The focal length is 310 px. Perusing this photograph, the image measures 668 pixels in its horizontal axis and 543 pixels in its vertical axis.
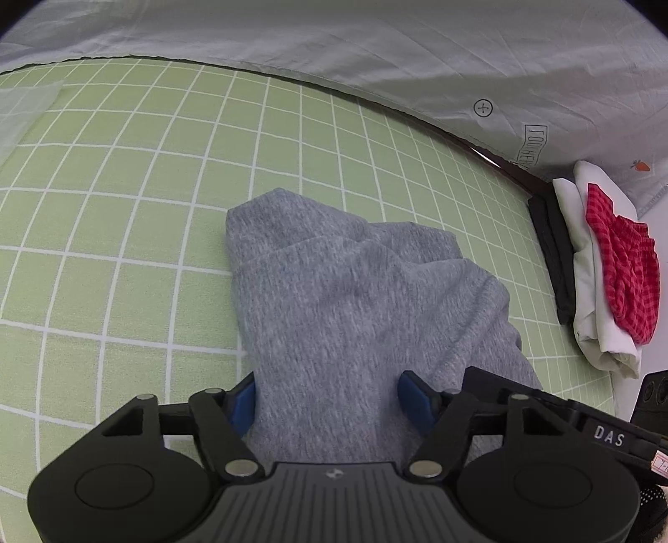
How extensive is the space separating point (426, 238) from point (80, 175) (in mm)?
254

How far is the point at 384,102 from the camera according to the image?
324 mm

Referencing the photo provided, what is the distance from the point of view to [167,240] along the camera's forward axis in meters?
0.17

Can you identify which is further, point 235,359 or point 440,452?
point 235,359

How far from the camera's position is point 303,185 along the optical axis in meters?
0.23

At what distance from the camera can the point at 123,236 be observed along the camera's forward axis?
0.505 ft

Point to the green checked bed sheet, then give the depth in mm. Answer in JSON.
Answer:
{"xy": [125, 209], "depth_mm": 159}

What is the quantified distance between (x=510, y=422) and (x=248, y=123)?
11.00 inches

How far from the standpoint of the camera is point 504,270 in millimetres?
331

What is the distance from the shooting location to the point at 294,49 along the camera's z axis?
25.8 cm

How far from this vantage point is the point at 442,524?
4.3 centimetres

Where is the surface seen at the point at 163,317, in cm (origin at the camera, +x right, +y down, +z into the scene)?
(-9.2, 0.7, 15.1)

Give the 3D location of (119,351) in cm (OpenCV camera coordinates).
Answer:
(-11.1, 2.4, 13.3)

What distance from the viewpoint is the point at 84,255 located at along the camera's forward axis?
0.14 meters

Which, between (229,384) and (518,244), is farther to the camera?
(518,244)

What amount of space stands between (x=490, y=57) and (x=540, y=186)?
305 mm

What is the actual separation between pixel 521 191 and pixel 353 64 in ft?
1.32

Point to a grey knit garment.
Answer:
[355, 293]

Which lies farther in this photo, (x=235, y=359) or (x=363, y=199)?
(x=363, y=199)
